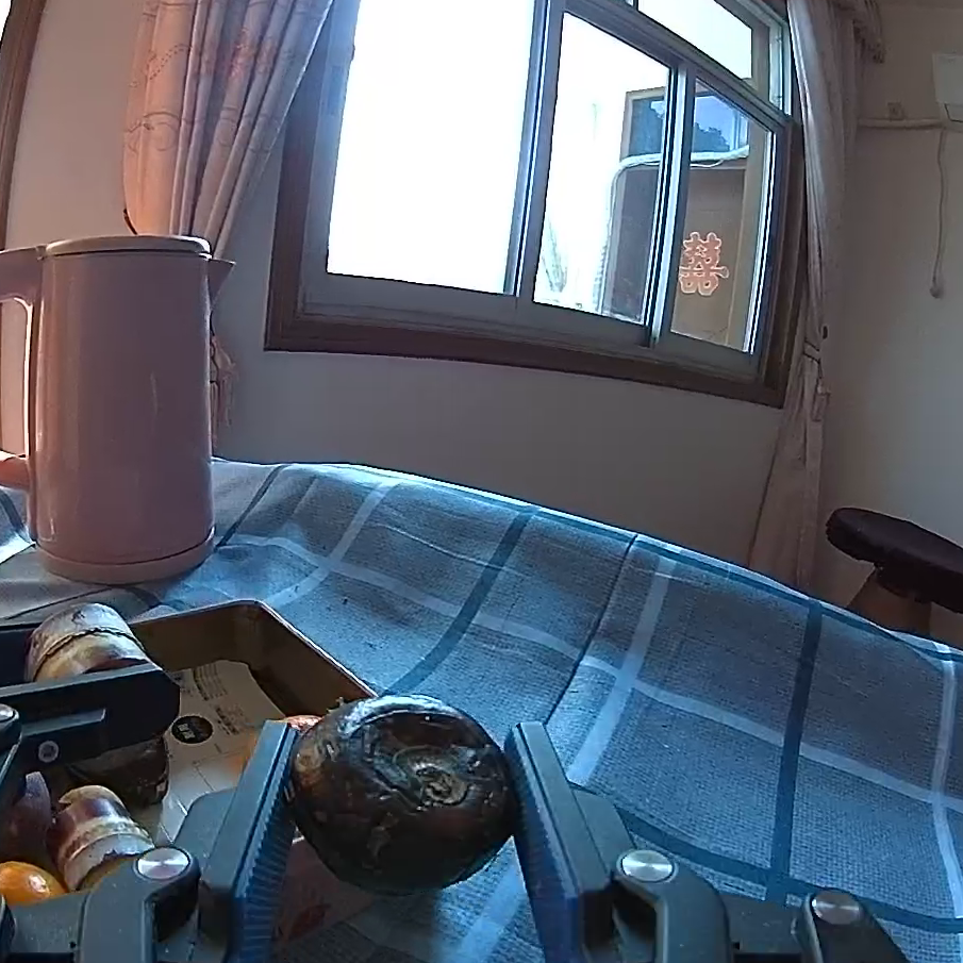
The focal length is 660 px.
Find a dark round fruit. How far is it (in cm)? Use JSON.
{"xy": [399, 795], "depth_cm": 9.9}
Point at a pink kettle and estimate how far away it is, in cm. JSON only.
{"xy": [115, 474], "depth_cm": 39.8}
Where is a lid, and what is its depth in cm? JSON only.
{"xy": [85, 243], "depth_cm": 33.5}
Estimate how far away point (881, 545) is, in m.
1.521
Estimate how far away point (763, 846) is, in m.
0.241
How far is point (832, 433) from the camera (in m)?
2.083
